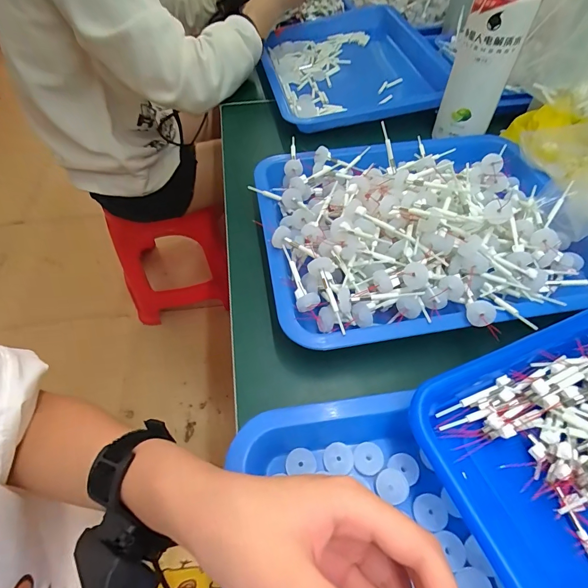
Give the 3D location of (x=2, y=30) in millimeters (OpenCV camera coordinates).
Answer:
(-425, -385, 528)

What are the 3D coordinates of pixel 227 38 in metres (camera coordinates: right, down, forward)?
(-0.096, -0.371, 0.521)

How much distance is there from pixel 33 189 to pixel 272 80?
135.3cm

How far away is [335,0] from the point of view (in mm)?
821

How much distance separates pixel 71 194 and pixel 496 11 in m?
1.465

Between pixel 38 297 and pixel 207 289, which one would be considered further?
pixel 38 297

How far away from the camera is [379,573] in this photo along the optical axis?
19.6 centimetres

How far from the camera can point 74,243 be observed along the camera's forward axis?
55.49 inches

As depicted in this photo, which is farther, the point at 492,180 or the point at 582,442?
the point at 492,180

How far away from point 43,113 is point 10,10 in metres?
0.152

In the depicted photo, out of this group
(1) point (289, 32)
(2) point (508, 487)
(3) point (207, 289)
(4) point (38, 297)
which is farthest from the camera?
(4) point (38, 297)

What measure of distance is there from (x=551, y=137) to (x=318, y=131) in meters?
0.289

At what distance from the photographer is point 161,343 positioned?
1218 mm

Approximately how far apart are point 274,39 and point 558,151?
529mm

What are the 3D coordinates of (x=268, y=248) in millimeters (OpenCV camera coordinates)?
(-24, -44, 350)

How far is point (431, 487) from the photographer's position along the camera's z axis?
10.10 inches

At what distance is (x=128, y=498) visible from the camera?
0.750 feet

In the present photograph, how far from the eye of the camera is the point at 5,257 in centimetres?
143.3

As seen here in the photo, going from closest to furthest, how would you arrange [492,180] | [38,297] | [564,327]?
[564,327] → [492,180] → [38,297]

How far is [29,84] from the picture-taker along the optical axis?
580mm

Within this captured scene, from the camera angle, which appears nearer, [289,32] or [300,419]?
[300,419]

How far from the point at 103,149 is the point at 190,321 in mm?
688

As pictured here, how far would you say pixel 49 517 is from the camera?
371 mm
